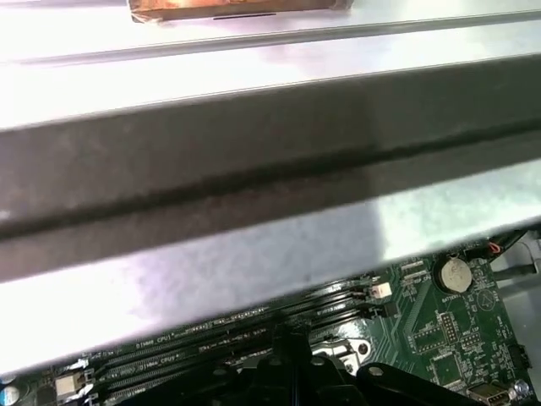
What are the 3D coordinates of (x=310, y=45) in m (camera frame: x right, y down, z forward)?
(0.030, -0.117, 0.240)

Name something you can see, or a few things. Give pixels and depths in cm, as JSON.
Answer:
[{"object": "case wall", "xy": [253, 170], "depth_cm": 3.0}]

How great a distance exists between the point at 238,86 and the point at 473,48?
19.1 centimetres

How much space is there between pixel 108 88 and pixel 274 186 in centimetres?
21.5

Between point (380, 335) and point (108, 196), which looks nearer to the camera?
point (108, 196)

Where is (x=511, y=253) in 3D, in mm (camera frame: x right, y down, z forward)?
(169, 32, 231)

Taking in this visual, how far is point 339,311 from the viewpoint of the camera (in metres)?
0.180

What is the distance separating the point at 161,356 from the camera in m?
0.162

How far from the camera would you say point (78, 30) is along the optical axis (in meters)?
0.211

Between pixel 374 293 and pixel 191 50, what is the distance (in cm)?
18.9

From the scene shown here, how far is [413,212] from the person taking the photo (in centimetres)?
3.3

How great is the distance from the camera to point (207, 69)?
22.2 centimetres

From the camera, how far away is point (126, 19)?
8.58 inches

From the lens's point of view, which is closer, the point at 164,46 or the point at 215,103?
the point at 215,103

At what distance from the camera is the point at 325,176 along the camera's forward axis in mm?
32

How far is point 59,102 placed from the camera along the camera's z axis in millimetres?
199

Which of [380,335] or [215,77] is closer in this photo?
[380,335]

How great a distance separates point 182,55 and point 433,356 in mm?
241
